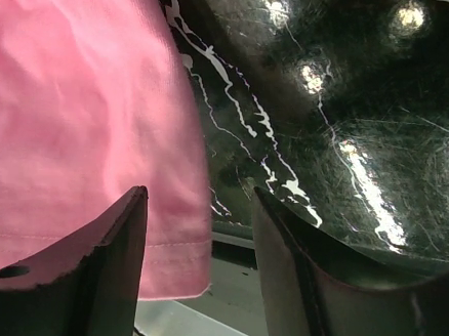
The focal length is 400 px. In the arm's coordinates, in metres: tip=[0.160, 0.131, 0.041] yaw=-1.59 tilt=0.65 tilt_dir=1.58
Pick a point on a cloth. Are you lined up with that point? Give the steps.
Cloth: pixel (31, 93)
Spot straight below the gripper: (207, 183)
Offset right in the picture ≈ -0.083 m
Offset up in the picture ≈ 0.009 m
Picture right, in the arm's axes = (cos(yaw), sin(yaw)) = (cos(-1.59), sin(-1.59)) = (-0.019, -1.000)
Picture up, in the arm's axes = (-sin(yaw), cos(yaw)) = (1.000, -0.019)
Move = offset right · picture right + offset up · picture up = -0.083 · (-0.019, -1.000) + 0.009 · (1.000, -0.019) = (0.011, 0.083) m
Goal = tip + move = (0.160, 0.131) + (0.011, 0.083) = (0.171, 0.214) m
Distance to move = √(0.011² + 0.083²) = 0.084 m
Lined up (within 0.02 m)? 0.084 ≥ 0.02, so no
